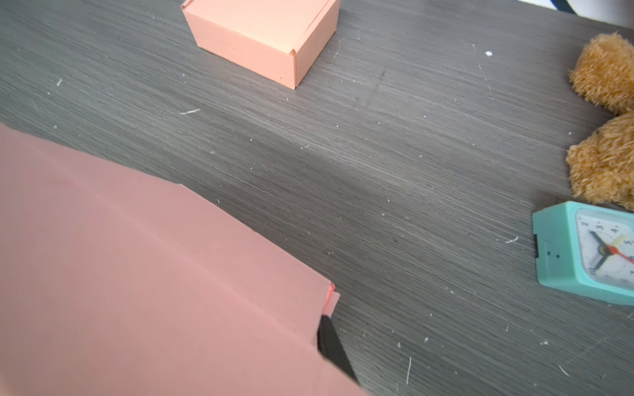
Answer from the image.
**Question:** Would shifting the gripper slightly leftward, as seen by the camera, bring it nearer to the teal clock?
**Answer:** No.

**Question:** If the next step is grabbing the teal clock, which way, left or right in the camera image, should the gripper head?
**Answer:** Right.

